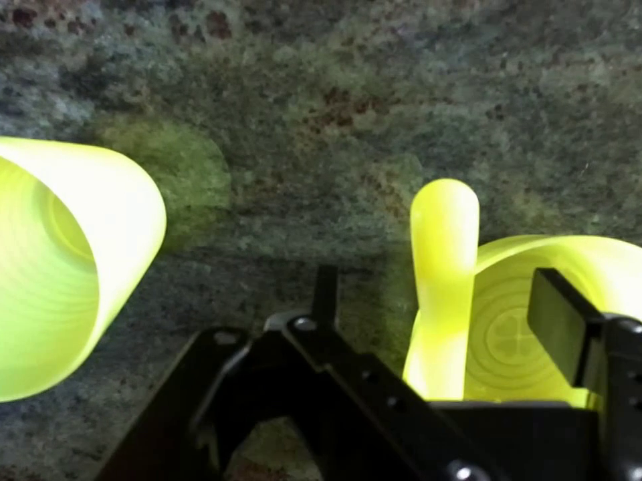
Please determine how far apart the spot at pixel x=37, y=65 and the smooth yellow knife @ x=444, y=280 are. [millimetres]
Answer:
181 millimetres.
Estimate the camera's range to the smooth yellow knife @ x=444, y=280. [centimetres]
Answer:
16.3 centimetres.
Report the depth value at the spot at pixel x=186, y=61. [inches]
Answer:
7.9 inches.
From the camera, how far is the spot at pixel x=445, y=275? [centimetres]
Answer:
16.2 centimetres.
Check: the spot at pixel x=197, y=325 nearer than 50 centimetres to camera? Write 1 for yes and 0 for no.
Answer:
1
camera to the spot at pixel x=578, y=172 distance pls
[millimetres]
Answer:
210 millimetres.
